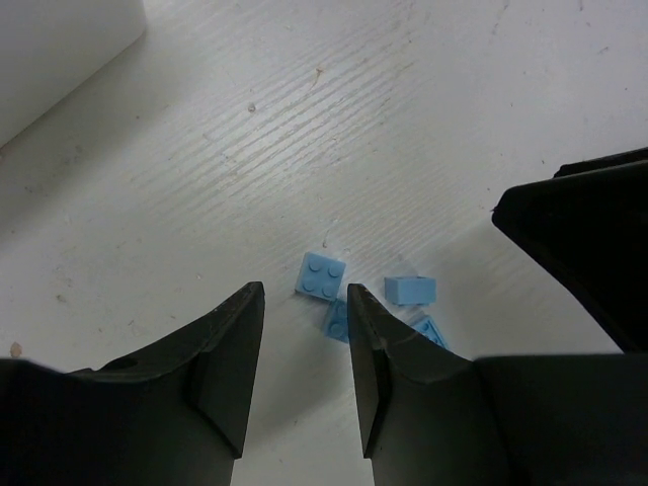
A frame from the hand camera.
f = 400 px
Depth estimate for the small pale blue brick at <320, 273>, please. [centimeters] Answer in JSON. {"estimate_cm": 15.7}
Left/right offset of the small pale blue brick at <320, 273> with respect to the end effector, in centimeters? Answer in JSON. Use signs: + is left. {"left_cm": -0.4}
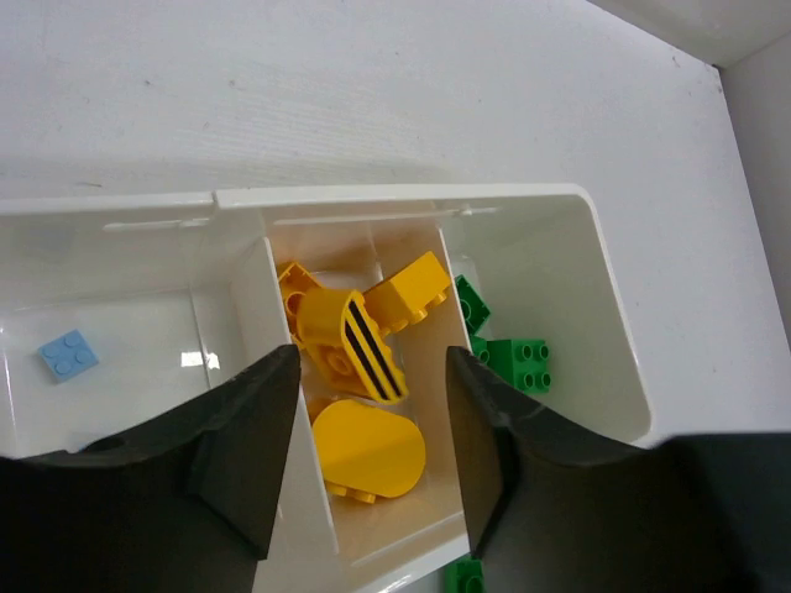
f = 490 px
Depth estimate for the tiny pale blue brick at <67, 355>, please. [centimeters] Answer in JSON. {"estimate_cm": 19.8}
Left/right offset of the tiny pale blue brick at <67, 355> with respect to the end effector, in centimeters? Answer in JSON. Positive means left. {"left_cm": 13.1}
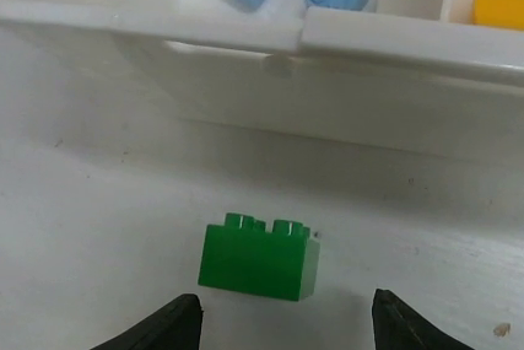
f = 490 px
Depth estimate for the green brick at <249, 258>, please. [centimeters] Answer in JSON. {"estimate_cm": 14.5}
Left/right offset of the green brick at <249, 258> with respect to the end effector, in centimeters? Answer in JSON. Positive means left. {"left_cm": 1.1}
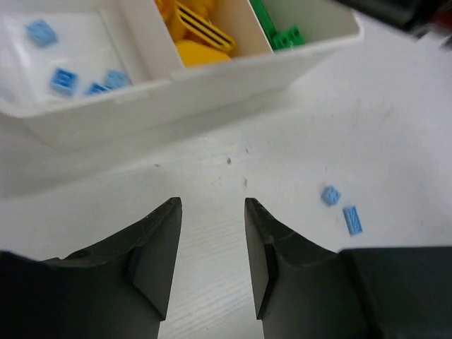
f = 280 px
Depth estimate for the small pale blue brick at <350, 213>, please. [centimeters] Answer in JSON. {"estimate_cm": 31.5}
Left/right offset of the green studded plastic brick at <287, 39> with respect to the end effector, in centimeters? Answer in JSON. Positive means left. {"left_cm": -6.7}
